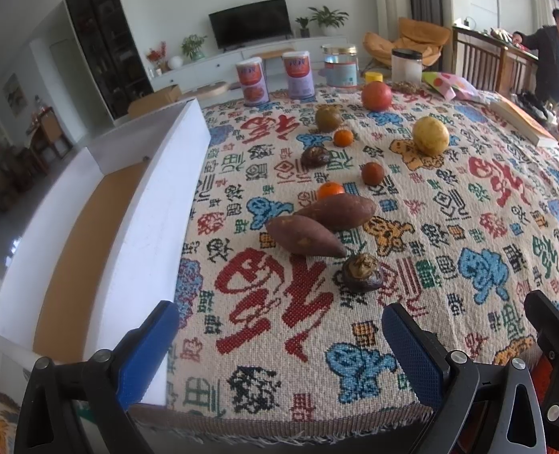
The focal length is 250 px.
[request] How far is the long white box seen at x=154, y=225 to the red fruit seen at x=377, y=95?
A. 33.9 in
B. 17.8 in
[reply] B.
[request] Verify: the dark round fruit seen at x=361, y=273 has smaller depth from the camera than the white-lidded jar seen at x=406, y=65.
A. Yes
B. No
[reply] A.
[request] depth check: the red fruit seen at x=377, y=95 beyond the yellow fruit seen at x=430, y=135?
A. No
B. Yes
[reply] B.
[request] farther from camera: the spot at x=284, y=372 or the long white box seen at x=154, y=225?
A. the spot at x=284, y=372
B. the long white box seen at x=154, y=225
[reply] B.
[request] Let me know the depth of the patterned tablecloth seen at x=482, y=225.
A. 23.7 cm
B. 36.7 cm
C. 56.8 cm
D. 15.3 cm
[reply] A.
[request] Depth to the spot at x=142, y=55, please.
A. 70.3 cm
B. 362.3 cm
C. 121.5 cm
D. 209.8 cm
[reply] D.
